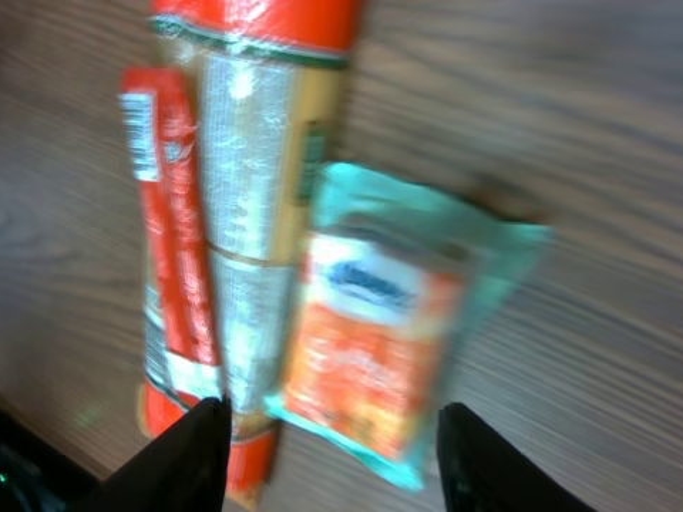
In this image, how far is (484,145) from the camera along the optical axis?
16.8 cm

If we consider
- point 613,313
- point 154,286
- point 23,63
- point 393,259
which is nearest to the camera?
point 393,259

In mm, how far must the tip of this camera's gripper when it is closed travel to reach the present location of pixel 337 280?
63

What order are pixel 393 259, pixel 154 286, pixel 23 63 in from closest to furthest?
pixel 393 259
pixel 154 286
pixel 23 63

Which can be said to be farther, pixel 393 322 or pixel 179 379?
pixel 179 379

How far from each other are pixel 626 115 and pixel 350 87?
0.316 feet

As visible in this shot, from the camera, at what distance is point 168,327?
21.0 centimetres

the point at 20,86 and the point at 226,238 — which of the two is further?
the point at 20,86

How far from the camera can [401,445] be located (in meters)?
0.165

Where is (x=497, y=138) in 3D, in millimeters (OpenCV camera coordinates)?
(56, -42, 165)

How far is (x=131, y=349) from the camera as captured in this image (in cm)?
29.5

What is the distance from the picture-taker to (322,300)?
156mm

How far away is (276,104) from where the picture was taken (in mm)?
162

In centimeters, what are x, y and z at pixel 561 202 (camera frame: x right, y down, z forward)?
(7.8, -1.9, 16.3)

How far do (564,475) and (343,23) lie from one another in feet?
0.664

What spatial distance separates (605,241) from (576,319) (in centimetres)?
3.2

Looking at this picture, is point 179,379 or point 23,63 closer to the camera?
point 179,379

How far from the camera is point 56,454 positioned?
14.99 inches

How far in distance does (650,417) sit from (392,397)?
0.102 metres

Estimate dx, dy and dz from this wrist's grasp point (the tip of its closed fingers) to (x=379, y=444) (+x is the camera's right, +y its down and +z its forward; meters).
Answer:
(0.015, 0.034, 0.072)

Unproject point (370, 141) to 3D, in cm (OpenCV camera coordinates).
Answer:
(1.2, -4.6, 18.5)

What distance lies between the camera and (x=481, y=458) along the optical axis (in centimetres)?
6.9

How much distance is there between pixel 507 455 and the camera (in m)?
0.068

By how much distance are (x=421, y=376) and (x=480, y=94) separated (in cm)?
10.0

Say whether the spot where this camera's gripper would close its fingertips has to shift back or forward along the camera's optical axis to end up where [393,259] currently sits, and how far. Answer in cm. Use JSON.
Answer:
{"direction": "forward", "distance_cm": 5.0}

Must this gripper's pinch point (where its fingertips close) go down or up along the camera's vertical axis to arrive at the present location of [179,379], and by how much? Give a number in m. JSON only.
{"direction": "down", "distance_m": 0.025}

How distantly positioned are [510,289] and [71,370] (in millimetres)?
314
